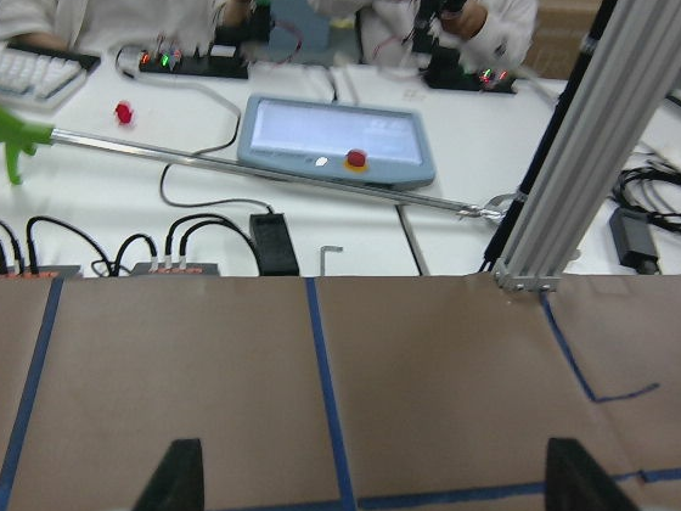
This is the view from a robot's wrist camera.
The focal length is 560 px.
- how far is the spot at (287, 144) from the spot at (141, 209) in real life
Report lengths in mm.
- 242 mm.
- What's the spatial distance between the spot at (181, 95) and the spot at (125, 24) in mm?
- 438 mm.
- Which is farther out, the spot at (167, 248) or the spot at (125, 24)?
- The spot at (125, 24).
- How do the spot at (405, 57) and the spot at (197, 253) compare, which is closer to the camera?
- The spot at (197, 253).
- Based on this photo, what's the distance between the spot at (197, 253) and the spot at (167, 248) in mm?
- 51 mm.
